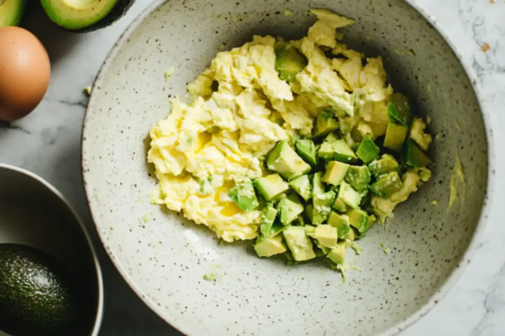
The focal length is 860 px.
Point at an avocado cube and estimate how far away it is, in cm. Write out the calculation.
Location: (286, 161)
Endpoints: (270, 151), (306, 173)
Size in pixels = √((306 − 270)² + (173 − 151)²) = 42 px
Physical size ≈ 2.5 cm
Distance from the camera = focal length × physical size / size in pixels = 860 × 2.5 / 42 = 51.2 cm
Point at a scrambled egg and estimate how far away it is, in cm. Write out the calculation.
Location: (263, 120)
Endpoints: (154, 195), (380, 58)
Size in pixels = √((380 − 154)² + (195 − 58)²) = 264 px
Physical size ≈ 15.9 cm
Distance from the camera = focal length × physical size / size in pixels = 860 × 15.9 / 264 = 51.8 cm
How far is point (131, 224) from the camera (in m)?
0.500
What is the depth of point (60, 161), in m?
0.544
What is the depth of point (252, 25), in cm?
52.6
